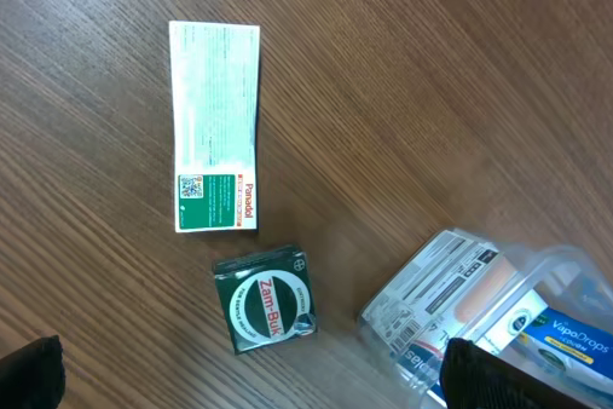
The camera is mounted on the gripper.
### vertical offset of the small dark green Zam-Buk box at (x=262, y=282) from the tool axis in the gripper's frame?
7.9 centimeters down

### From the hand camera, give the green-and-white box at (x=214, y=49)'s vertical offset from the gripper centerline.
6.1 centimeters up

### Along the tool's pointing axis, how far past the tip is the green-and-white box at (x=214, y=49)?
16.7 centimeters

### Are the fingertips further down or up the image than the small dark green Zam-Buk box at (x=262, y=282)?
down

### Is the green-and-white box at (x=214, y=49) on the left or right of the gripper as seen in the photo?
left

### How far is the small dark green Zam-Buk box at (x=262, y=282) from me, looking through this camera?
25.8 centimeters

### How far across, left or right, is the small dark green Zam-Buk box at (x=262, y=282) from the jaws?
0.5 centimeters right

